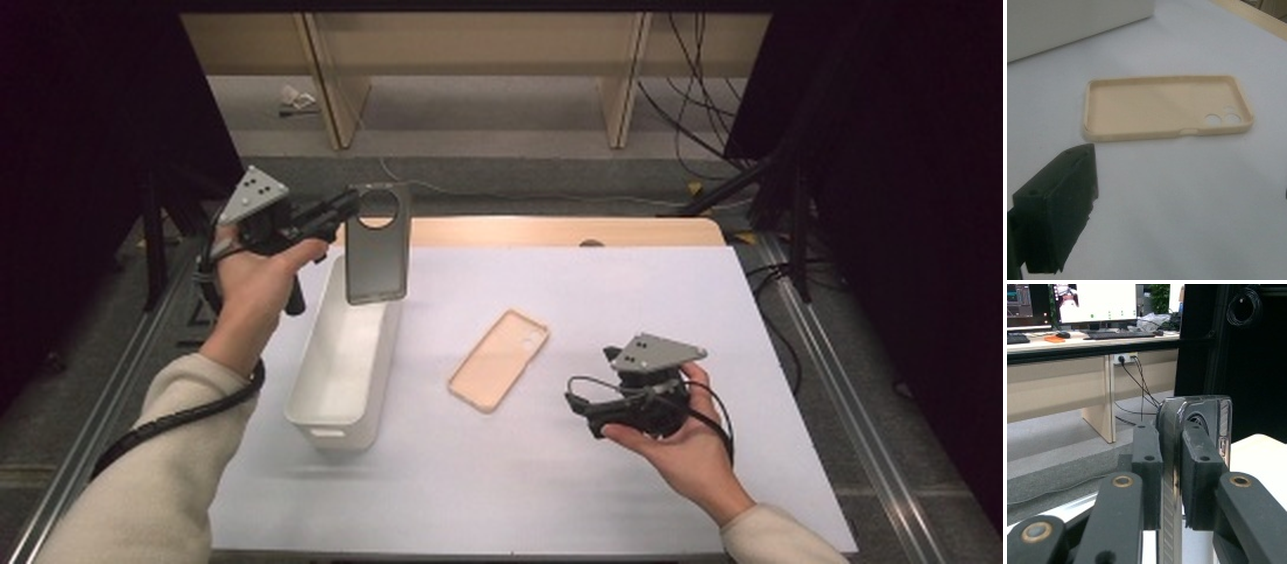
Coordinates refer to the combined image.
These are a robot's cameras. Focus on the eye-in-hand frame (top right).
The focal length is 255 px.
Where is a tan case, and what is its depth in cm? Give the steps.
Location: (1165, 105)
Edges: (1083, 111), (1245, 102)
Size in pixels = sqrt((1245 - 1083)**2 + (111 - 102)**2) = 162 px
True size ~ 16.9 cm
Depth = focal length * true size / size in pixels = 255 * 16.9 / 162 = 26.6 cm
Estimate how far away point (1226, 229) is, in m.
0.194
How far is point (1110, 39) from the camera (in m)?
0.339
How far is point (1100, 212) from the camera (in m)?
0.195
